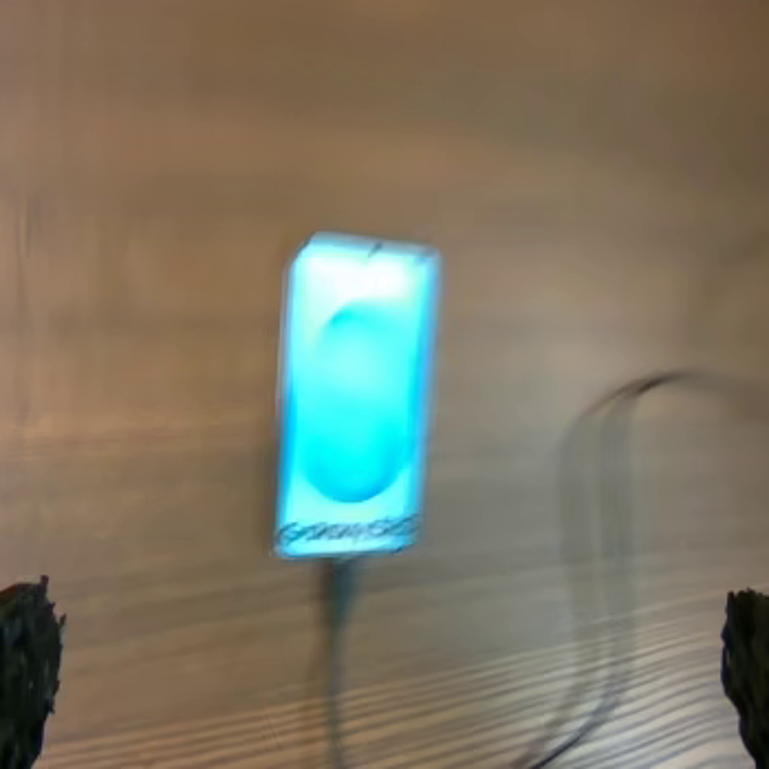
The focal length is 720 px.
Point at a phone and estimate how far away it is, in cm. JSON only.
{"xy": [362, 280], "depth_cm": 33.5}
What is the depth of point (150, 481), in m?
0.30
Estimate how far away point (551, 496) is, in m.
0.40
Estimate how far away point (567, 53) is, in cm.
39.0
